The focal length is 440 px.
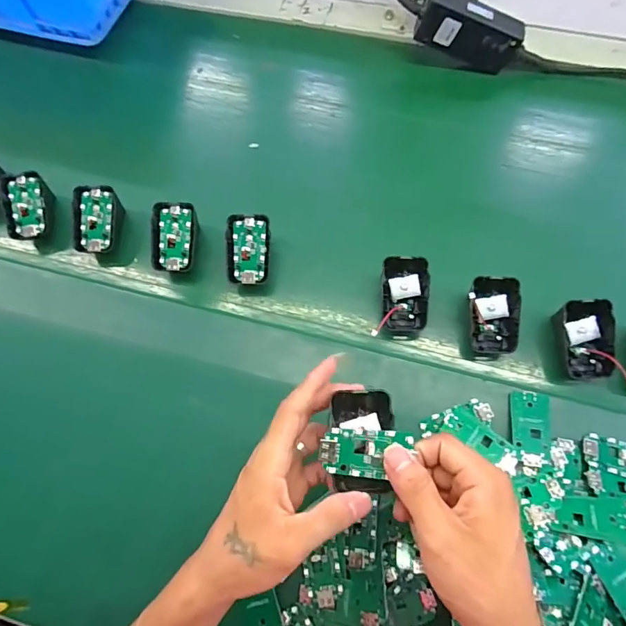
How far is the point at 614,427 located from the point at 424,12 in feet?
1.533

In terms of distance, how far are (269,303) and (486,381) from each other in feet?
0.725

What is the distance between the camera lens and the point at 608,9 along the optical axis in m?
0.535

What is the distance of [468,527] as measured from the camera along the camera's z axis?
0.812 ft

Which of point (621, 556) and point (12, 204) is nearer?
point (621, 556)

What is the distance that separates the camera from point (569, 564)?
0.323m

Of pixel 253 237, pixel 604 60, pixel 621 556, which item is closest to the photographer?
pixel 621 556

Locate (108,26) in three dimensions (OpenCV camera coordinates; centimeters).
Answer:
(-26.3, -37.1, 57.8)

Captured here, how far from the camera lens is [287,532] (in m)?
0.265

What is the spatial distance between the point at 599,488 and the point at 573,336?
13.0cm

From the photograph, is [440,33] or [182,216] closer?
[182,216]

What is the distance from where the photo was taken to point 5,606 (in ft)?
1.242

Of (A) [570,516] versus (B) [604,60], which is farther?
(B) [604,60]

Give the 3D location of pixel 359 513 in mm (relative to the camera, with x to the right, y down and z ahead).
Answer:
(30, 128, 280)

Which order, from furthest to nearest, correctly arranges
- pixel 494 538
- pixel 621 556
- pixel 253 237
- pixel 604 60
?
pixel 604 60, pixel 253 237, pixel 621 556, pixel 494 538

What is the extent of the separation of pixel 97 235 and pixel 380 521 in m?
0.390

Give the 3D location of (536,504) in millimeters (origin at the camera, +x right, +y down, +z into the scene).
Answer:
(179, 153, 344)

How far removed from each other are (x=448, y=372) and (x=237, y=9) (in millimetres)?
538

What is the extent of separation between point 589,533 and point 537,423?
0.088m

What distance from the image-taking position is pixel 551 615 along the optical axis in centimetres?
31.4

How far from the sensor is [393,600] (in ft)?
1.129

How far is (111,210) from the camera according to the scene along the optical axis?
1.540ft

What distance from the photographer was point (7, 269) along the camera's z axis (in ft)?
1.519
